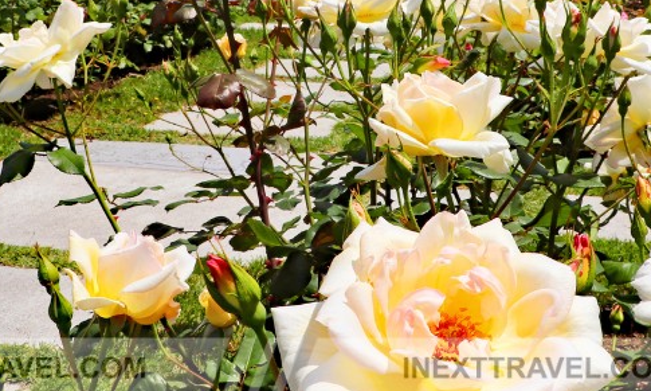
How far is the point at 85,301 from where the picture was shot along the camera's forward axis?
3.84 ft

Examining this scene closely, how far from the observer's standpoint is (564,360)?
0.82 meters

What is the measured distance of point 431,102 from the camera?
1.20 m

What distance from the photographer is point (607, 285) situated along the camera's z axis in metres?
1.77

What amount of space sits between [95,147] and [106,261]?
3494 mm

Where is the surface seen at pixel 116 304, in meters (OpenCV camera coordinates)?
(-0.22, 0.11, 1.17)

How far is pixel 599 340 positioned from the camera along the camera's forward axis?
2.81ft

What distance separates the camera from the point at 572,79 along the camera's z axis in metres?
1.64

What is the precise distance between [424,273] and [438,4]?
1.86 meters

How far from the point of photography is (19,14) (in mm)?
5209

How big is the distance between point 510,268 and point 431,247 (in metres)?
0.06

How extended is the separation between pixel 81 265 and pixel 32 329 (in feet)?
5.70

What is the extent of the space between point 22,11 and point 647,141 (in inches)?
159

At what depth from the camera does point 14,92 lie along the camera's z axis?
154 cm

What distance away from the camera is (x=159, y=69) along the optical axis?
5.96 metres

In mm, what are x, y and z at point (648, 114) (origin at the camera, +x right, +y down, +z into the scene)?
(509, -128, 1769)

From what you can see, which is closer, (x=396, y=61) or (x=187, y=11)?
(x=396, y=61)

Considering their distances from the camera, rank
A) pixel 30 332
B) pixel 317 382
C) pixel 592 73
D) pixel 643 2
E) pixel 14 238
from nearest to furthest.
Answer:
pixel 317 382 < pixel 592 73 < pixel 30 332 < pixel 14 238 < pixel 643 2

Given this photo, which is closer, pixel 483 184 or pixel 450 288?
pixel 450 288

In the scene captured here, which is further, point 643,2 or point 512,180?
point 643,2

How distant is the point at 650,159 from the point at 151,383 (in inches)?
36.2

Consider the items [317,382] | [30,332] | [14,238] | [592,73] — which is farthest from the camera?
[14,238]

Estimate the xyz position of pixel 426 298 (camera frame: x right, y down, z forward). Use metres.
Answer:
(0.07, 0.07, 0.78)
